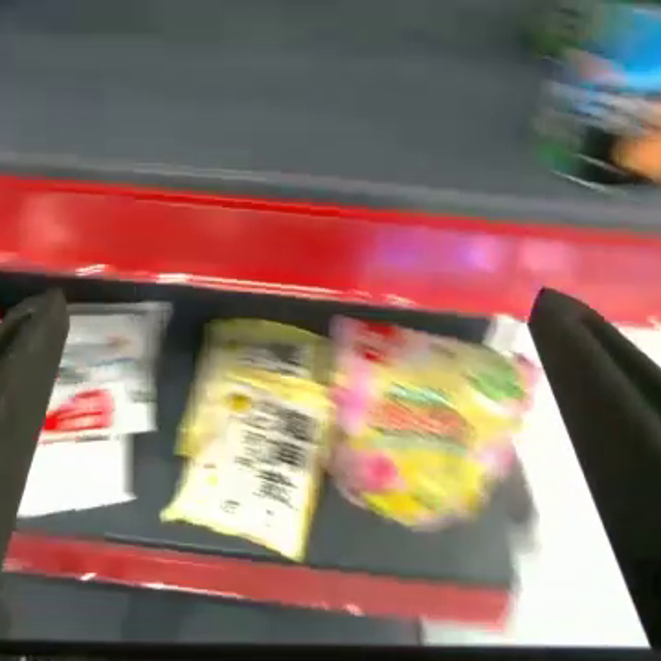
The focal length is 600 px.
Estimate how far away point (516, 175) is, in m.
0.259
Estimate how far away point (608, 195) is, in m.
0.251
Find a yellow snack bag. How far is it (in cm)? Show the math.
Position in the image: (248, 487)
Edges: (202, 442), (320, 478)
Apparent size = sqrt((320 - 202)**2 + (478 - 442)**2) = 123 px
True size ~ 12.4 cm
Distance from the camera = focal length * true size / apparent size = 600 * 12.4 / 123 = 60.5 cm
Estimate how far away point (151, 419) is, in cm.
65.8
